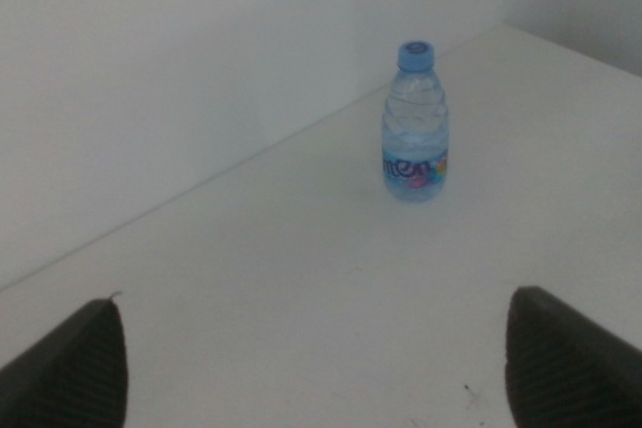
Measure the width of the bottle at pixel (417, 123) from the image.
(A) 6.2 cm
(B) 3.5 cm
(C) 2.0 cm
A

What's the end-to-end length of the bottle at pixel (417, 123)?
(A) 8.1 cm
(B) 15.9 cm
B

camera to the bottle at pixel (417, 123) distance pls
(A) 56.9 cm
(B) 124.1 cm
A

